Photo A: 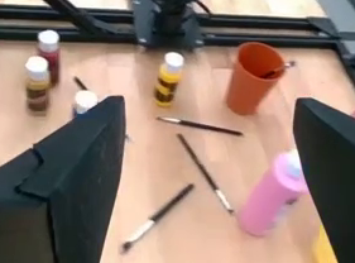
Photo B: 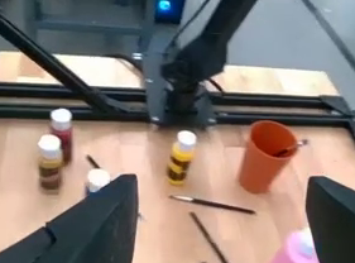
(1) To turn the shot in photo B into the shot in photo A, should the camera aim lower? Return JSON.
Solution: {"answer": "yes"}
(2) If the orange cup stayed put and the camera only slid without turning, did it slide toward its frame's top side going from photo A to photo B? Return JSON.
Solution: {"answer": "yes"}
